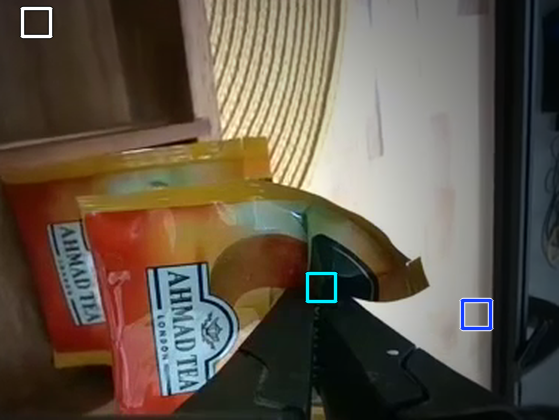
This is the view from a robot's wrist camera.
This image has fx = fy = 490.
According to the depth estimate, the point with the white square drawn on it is 139 mm from the camera.
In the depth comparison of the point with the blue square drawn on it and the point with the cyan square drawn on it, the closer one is the point with the cyan square drawn on it.
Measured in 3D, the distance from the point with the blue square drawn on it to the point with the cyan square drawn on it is 307 mm.
